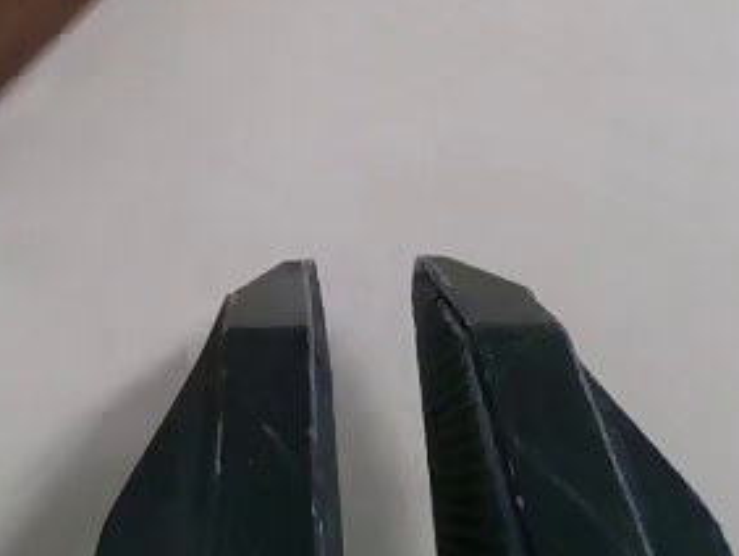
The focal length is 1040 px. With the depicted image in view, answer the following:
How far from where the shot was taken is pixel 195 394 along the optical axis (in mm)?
76

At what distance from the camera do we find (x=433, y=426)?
9.0 cm

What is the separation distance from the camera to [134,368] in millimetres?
120

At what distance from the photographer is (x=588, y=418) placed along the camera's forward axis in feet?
0.238

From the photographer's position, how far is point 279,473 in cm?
6.7

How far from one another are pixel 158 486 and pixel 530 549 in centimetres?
2.4

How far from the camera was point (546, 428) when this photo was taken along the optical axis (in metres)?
0.071

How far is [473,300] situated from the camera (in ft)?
0.280

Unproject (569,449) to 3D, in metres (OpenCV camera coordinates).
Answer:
(0.013, 0.011, 0.070)

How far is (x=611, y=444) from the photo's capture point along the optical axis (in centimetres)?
7.2

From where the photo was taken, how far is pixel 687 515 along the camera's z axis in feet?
0.226

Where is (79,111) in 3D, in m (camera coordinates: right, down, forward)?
(-0.042, -0.024, 0.147)

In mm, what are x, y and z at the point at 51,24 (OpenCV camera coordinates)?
(-48, -39, 152)
